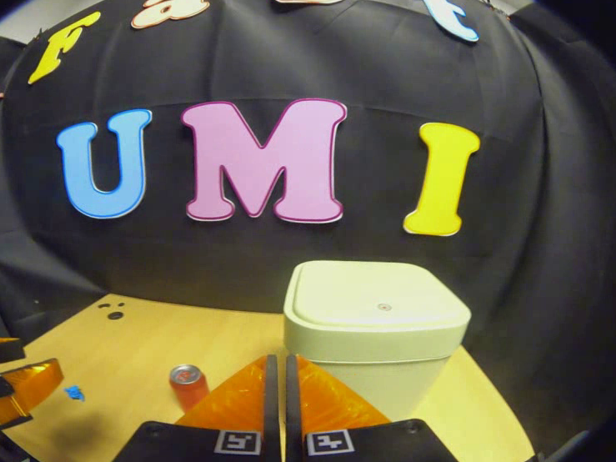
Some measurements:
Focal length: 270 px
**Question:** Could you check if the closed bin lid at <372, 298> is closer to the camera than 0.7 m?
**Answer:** yes

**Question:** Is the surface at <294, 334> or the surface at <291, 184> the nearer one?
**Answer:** the surface at <294, 334>

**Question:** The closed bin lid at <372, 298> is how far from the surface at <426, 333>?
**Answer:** 0.079 m

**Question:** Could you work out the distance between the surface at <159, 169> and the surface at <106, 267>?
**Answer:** 0.426 m

